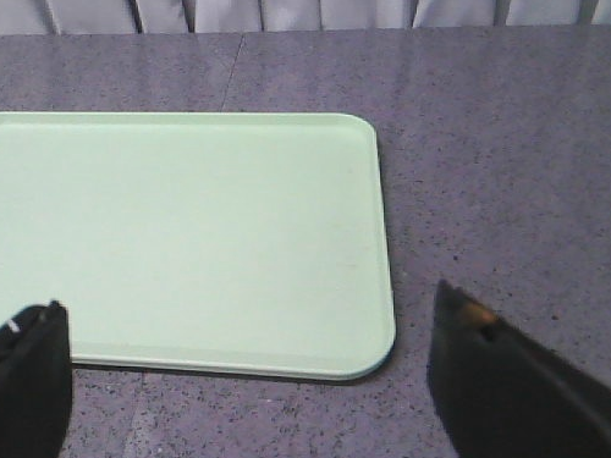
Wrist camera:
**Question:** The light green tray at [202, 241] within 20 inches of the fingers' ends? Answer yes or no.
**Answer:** Yes.

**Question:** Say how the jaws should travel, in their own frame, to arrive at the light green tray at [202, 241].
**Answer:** Left by 1.1 inches / down by 4.8 inches / forward by 11.3 inches.

